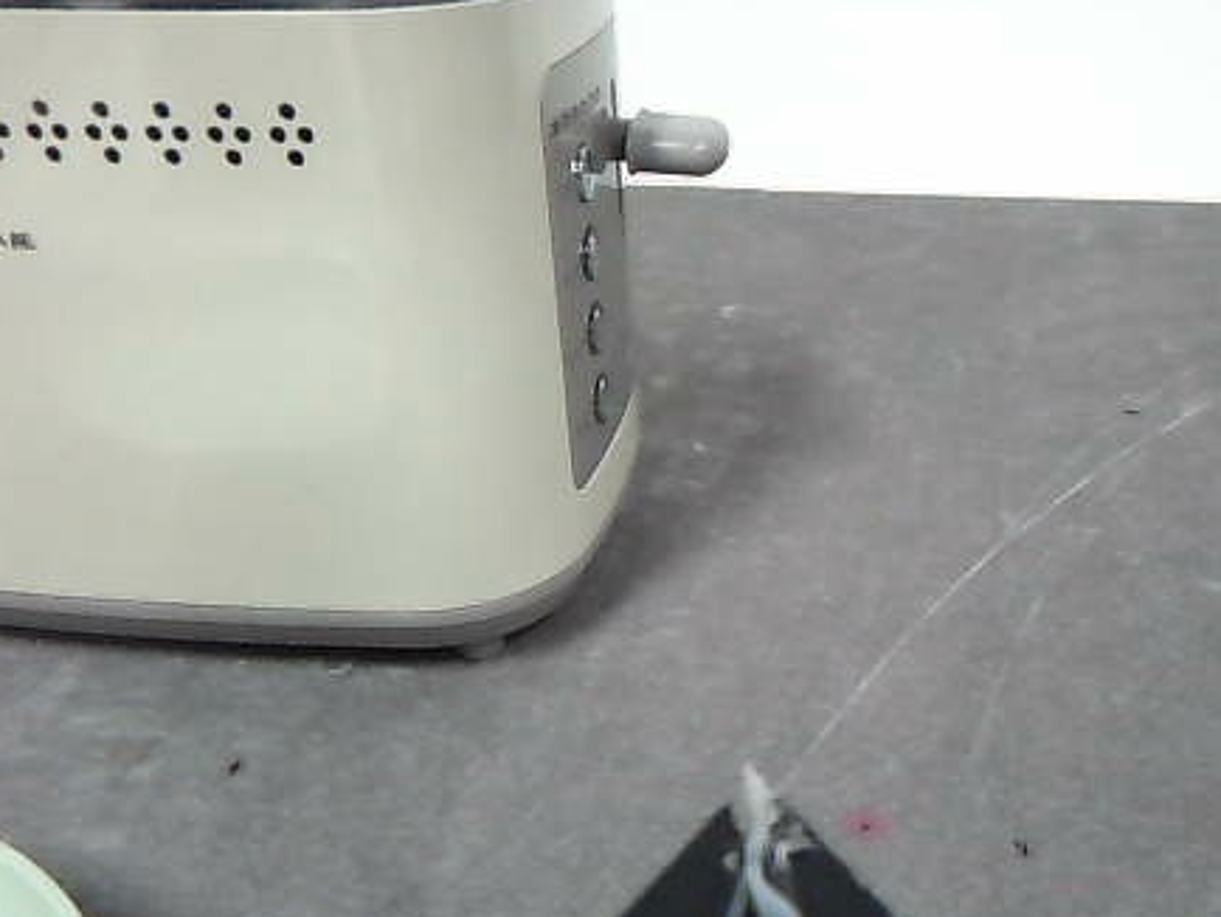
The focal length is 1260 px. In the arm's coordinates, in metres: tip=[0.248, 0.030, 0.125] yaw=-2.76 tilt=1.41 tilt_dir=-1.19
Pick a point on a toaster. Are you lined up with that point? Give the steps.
Toaster: at (229, 288)
Going straight down, the gripper lands: below the image
Error right in the image ≈ -0.120 m
Error up in the image ≈ 0.181 m
Image right, in the arm's axes = (cos(yaw), sin(yaw)) = (cos(-2.76), sin(-2.76)) = (-0.928, -0.372)
Image up, in the arm's axes = (-sin(yaw), cos(yaw)) = (0.372, -0.928)
Move = error right × image right + error up × image up = -0.120 × (-0.928, -0.372) + 0.181 × (0.372, -0.928) = (0.179, -0.123) m
Goal = tip + move = (0.248, 0.030) + (0.179, -0.123) = (0.427, -0.093) m
Length of the move = √(0.179² + (-0.123)²) = 0.217 m
Lined up (within 0.02 m)? 0.217 ≥ 0.02, so no
